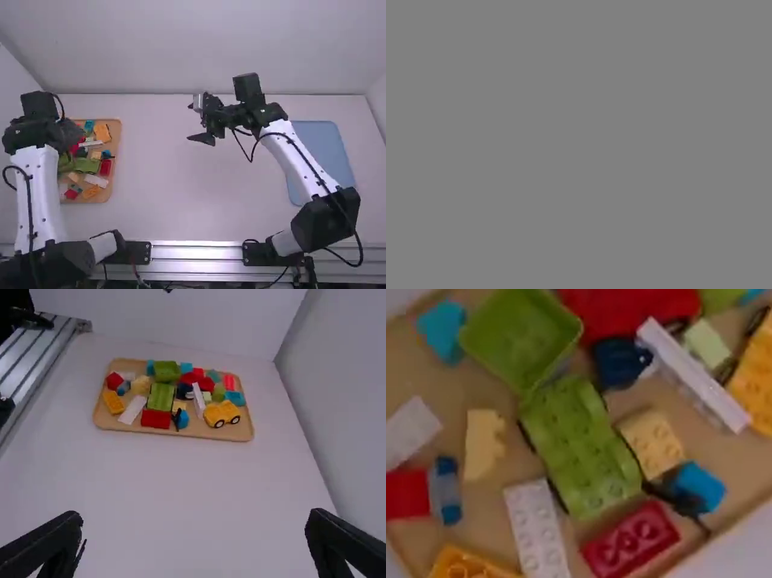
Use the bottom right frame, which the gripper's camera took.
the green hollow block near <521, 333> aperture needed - 7 cm.
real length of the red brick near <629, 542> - 6 cm.
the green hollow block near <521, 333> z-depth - 36 cm.
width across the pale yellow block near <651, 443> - 3 cm.
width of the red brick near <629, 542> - 4 cm.
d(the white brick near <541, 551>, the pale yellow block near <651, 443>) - 11 cm.
